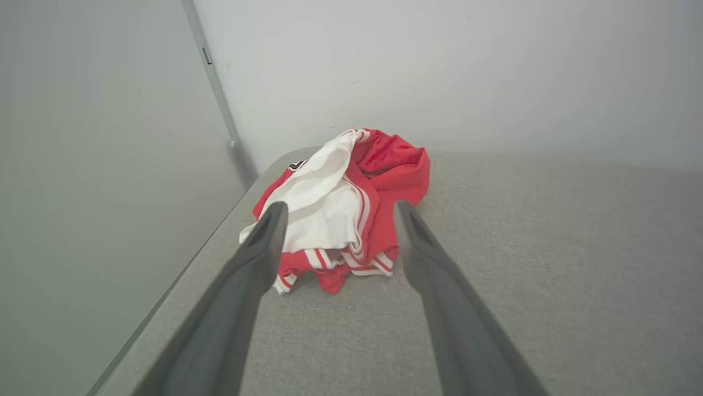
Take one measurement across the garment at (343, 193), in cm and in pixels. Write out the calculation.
True size ≈ 12.9 cm
Endpoints: (328, 142), (367, 275)
Size in pixels = sqrt((367 - 328)^2 + (275 - 142)^2) = 139 px
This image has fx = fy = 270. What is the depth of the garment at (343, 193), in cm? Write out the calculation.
Depth = focal length * true size / size in pixels = 270 * 12.9 / 139 = 25.1 cm
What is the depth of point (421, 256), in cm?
7.6
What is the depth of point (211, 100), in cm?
65.0
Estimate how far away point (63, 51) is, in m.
0.358
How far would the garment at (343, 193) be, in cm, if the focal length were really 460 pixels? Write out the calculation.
Depth = focal length * true size / size in pixels = 460 * 12.9 / 139 = 42.7 cm
